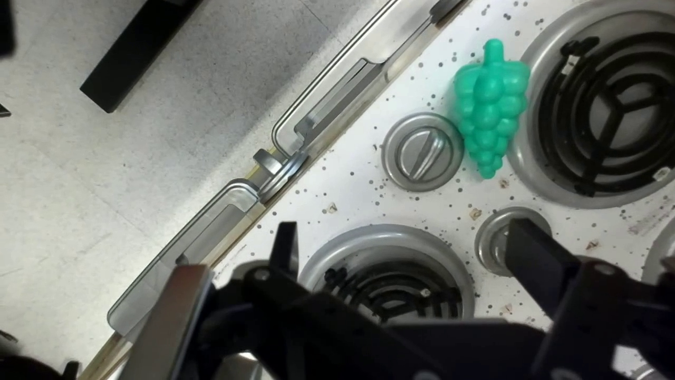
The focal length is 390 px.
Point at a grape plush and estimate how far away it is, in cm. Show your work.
Position in the image: (488, 107)
Edges: (454, 94), (518, 119)
Span in pixels = √((518 - 454)² + (119 - 94)²) = 69 px
True span ≈ 3.8 cm
Distance from the camera = focal length · true span / span in pixels = 390 · 3.8 / 69 = 21.5 cm
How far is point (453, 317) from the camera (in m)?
0.279
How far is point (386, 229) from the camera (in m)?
0.269
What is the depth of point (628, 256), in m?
0.277
